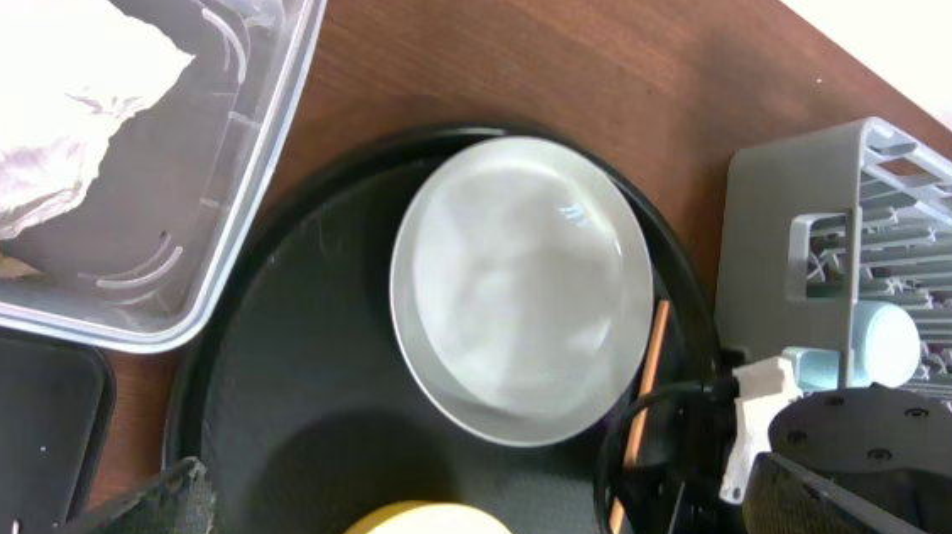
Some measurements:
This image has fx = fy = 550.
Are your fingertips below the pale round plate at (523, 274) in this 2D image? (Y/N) Y
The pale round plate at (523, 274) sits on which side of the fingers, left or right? right
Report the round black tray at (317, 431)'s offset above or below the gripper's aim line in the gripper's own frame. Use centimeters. 12.4 cm down
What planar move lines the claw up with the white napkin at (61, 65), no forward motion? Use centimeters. 17.5 cm to the left / 5.8 cm up
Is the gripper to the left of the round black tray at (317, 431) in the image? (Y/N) N
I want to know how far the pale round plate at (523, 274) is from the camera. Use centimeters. 35.6 cm
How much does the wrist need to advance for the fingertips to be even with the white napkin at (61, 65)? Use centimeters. 17.1 cm
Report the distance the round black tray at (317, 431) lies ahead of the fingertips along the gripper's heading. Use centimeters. 15.9 cm
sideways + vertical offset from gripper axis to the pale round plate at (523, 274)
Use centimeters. 2.4 cm to the right / 7.4 cm down
